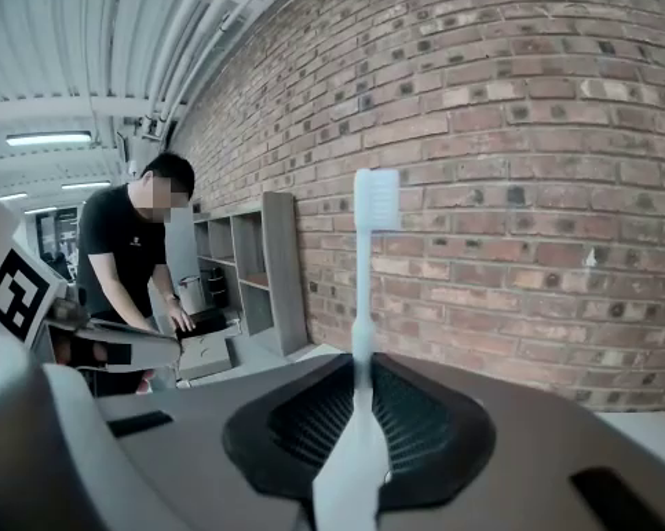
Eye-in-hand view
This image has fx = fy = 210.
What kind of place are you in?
An indoor workspace
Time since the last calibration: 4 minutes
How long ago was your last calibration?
It was 4 minutes ago.
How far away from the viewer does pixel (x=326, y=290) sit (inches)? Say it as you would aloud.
Twenty-nine inches
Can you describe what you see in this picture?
A pale toothbrush stands upright in front of a brick wall, while a person in a black T-shirt leans over a work surface near some shelves on the left.
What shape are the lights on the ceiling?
They are long, narrow strips.
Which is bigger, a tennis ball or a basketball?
A basketball
